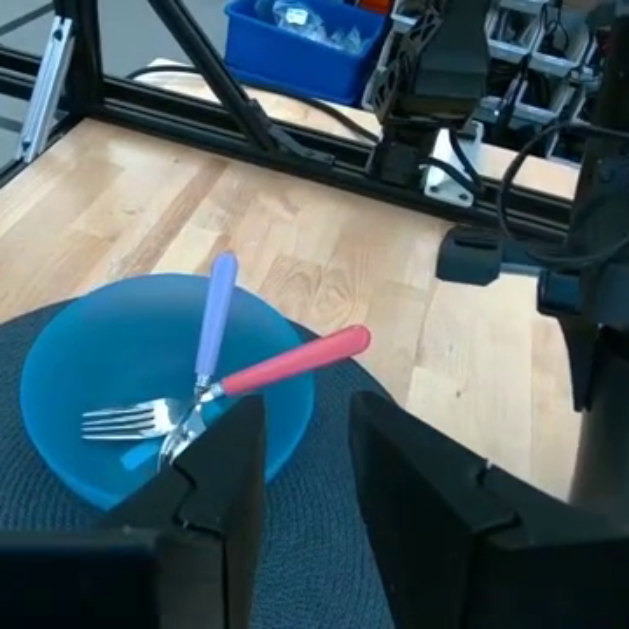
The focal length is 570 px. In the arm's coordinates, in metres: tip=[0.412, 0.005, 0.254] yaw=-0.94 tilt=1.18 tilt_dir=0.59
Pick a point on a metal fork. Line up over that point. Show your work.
Metal fork: pixel (140, 420)
Where the gripper would land: below the image
Error right in the image ≈ -0.059 m
Error up in the image ≈ 0.160 m
Image right, in the arm's axes = (cos(yaw), sin(yaw)) = (cos(-0.94), sin(-0.94)) = (0.590, -0.808)
Image up, in the arm's axes = (-sin(yaw), cos(yaw)) = (0.808, 0.590)
Move = error right × image right + error up × image up = -0.059 × (0.590, -0.808) + 0.160 × (0.808, 0.590) = (0.094, 0.142) m
Goal = tip + move = (0.412, 0.005) + (0.094, 0.142) = (0.506, 0.147) m
Length of the move = √(0.094² + 0.142²) = 0.170 m
Lined up to begin with (within 0.02 m)? 0.170 ≥ 0.02, so no
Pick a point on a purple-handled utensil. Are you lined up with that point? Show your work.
Purple-handled utensil: pixel (212, 324)
Where the gripper would land: below the image
Error right in the image ≈ -0.017 m
Error up in the image ≈ 0.203 m
Image right, in the arm's axes = (cos(yaw), sin(yaw)) = (cos(-0.94), sin(-0.94)) = (0.590, -0.808)
Image up, in the arm's axes = (-sin(yaw), cos(yaw)) = (0.808, 0.590)
Move = error right × image right + error up × image up = -0.017 × (0.590, -0.808) + 0.203 × (0.808, 0.590) = (0.154, 0.134) m
Goal = tip + move = (0.412, 0.005) + (0.154, 0.134) = (0.566, 0.139) m
Length of the move = √(0.154² + 0.134²) = 0.204 m
Lined up (within 0.02 m)? 0.204 ≥ 0.02, so no
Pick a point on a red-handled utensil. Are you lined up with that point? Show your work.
Red-handled utensil: pixel (290, 364)
Where the gripper would land: below the image
Error right in the image ≈ 0.032 m
Error up in the image ≈ 0.166 m
Image right, in the arm's axes = (cos(yaw), sin(yaw)) = (cos(-0.94), sin(-0.94)) = (0.590, -0.808)
Image up, in the arm's axes = (-sin(yaw), cos(yaw)) = (0.808, 0.590)
Move = error right × image right + error up × image up = 0.032 × (0.590, -0.808) + 0.166 × (0.808, 0.590) = (0.153, 0.072) m
Goal = tip + move = (0.412, 0.005) + (0.153, 0.072) = (0.565, 0.077) m
Length of the move = √(0.153² + 0.072²) = 0.169 m
Lined up (within 0.02 m)? 0.169 ≥ 0.02, so no
